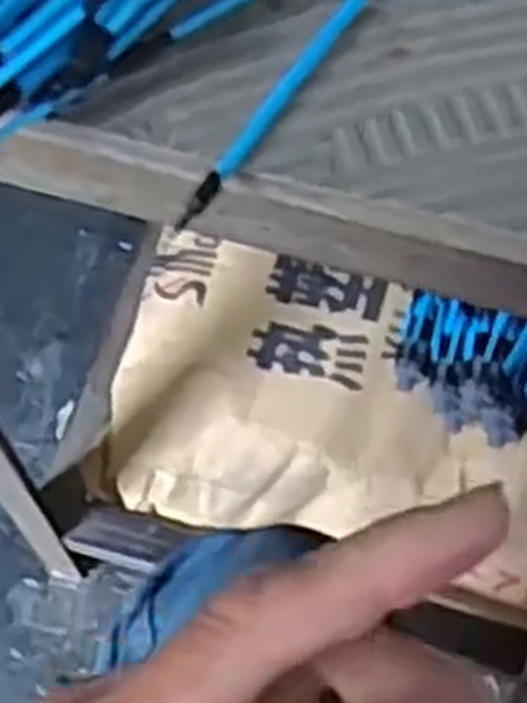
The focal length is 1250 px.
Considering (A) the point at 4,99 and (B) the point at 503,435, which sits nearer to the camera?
(A) the point at 4,99

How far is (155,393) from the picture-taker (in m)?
0.952

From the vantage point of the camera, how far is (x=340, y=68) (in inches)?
14.06

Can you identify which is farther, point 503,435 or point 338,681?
point 503,435

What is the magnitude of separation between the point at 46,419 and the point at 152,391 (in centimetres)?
18.6

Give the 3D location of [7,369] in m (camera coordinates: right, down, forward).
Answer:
(-0.233, 0.016, 1.130)

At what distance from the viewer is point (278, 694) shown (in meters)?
0.202

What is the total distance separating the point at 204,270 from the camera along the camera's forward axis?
0.968 metres

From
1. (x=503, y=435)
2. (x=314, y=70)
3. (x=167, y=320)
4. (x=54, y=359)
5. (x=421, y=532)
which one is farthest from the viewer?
(x=54, y=359)

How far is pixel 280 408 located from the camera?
913mm

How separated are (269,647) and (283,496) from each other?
2.433 ft

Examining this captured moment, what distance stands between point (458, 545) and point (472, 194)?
0.169 metres

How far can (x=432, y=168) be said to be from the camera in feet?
1.134

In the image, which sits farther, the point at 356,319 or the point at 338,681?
the point at 356,319

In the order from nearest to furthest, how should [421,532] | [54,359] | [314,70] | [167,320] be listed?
1. [421,532]
2. [314,70]
3. [167,320]
4. [54,359]

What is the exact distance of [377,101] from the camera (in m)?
0.354

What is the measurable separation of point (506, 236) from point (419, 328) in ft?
1.813

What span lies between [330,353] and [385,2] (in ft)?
1.856

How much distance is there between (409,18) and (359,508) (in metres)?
0.590

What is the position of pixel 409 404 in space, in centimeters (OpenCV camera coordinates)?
(10.6, 3.9, 90.3)

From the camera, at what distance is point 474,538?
0.192m

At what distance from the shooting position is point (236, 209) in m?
0.390

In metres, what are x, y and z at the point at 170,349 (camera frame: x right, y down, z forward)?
(-0.071, -0.001, 0.955)
